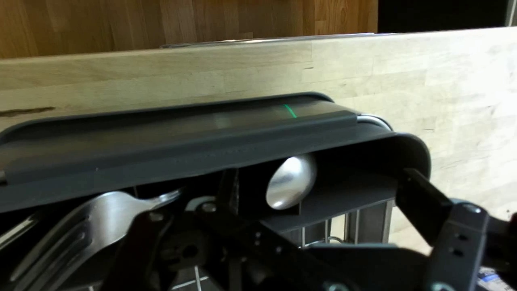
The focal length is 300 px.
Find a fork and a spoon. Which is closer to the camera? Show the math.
Fork: pixel (109, 218), depth ≈ 13.7 cm
Spoon: pixel (292, 182), depth ≈ 17.7 cm
Compare the depths: 13.7 < 17.7
Closer: fork
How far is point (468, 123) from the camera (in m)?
0.46
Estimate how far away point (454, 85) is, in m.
0.42
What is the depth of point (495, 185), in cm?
55.1
